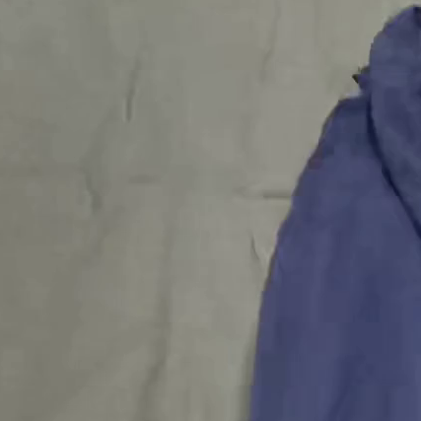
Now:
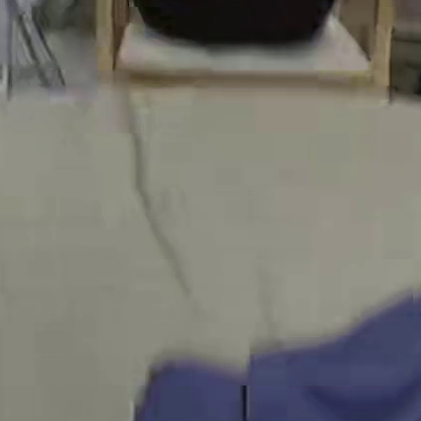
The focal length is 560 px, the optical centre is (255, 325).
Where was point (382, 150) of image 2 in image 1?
out of view
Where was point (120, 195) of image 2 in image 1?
out of view
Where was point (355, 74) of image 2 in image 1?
out of view
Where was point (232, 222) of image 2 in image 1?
out of view
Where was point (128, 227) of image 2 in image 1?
out of view
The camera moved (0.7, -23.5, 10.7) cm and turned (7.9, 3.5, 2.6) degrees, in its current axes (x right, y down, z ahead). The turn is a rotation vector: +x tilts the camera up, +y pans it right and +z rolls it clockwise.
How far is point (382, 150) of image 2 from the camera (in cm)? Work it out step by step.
Same point in image 1: out of view, so can't triangulate
Estimated depth ≈ 59.4 cm
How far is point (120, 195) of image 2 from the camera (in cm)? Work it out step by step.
Same point in image 1: out of view, so can't triangulate
Estimated depth ≈ 48.9 cm
